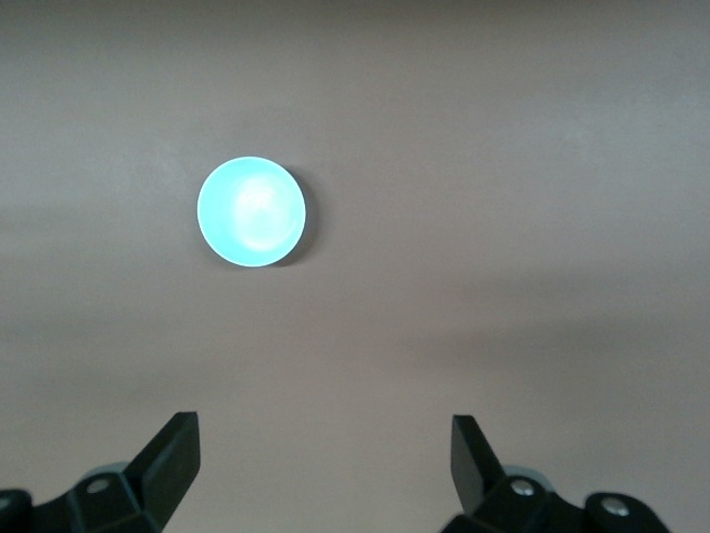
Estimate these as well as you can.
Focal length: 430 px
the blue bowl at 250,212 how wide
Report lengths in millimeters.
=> approximately 122 millimeters
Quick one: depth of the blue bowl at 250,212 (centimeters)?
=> approximately 50.9 centimeters
